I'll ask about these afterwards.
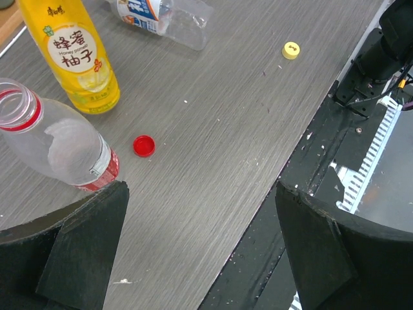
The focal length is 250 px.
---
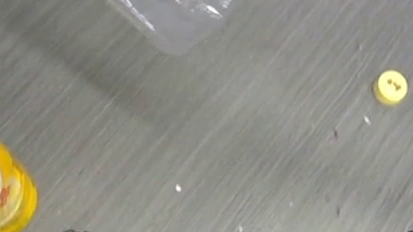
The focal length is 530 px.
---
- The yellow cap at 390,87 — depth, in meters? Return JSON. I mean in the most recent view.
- {"answer_m": 0.491}
